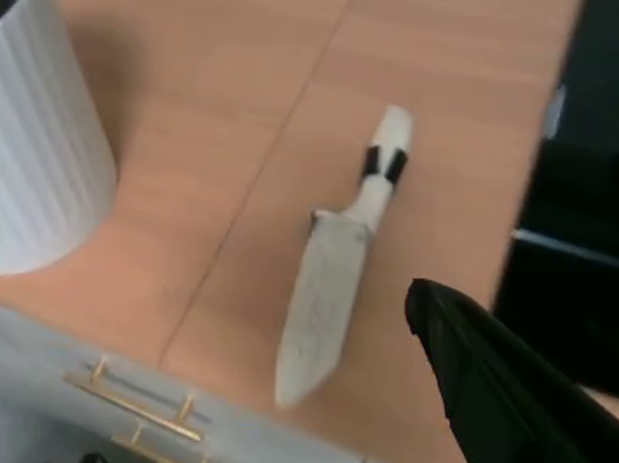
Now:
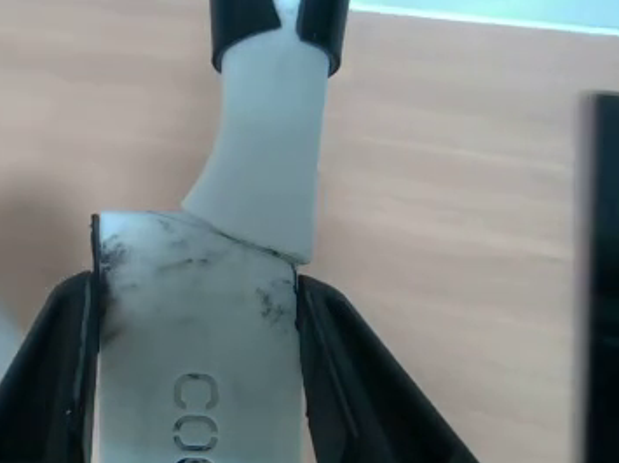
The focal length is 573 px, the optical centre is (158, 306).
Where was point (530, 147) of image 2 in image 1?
out of view
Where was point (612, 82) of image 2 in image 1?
out of view
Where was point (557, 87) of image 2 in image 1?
out of view
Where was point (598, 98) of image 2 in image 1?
out of view
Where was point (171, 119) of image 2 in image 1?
out of view
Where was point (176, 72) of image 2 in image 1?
out of view
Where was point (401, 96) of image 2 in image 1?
out of view
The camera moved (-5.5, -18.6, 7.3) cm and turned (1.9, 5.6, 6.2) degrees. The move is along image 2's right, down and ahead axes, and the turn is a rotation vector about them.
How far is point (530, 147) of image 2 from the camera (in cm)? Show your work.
Same point in image 1: out of view, so can't triangulate
Estimated depth ≈ 47.3 cm
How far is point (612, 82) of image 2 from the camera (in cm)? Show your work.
Same point in image 1: out of view, so can't triangulate
Estimated depth ≈ 48.8 cm
